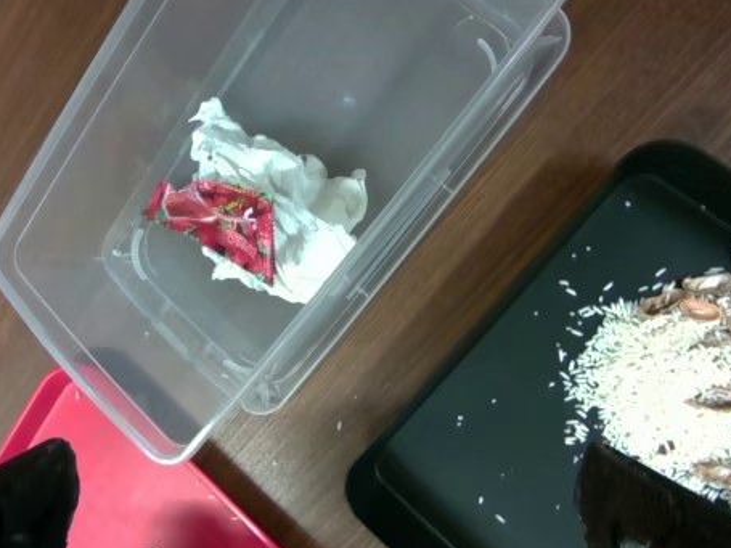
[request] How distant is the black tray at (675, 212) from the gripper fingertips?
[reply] approx 0.281 m
